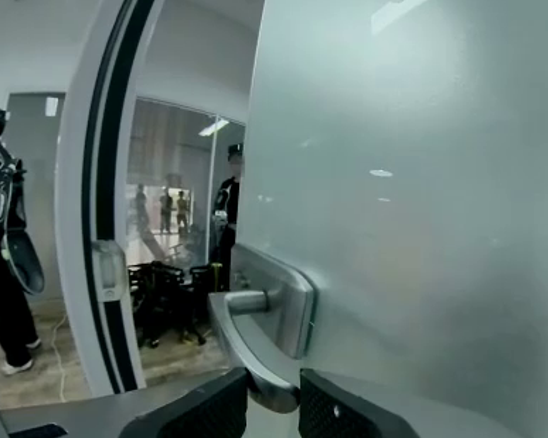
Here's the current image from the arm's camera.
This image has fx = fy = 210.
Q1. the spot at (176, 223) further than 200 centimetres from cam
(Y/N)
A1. Y.

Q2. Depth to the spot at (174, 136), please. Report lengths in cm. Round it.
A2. 240 centimetres.

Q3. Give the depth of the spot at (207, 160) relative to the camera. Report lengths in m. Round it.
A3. 2.67 metres.

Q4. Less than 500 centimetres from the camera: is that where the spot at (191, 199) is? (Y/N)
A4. Y.

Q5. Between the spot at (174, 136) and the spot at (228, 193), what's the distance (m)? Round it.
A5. 1.30 metres.

